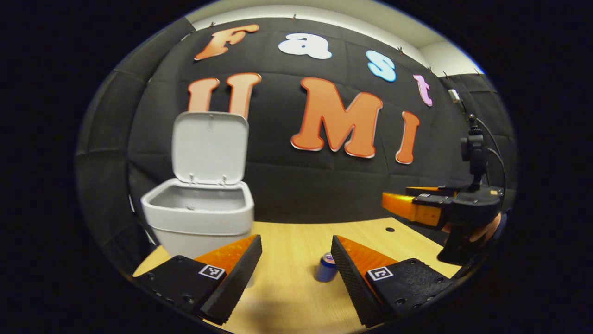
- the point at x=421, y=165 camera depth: 64.5 centimetres
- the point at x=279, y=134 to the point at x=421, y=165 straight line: 82.2 centimetres
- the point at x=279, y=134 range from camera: 52.5 centimetres
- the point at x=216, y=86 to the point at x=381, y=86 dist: 74.5 centimetres
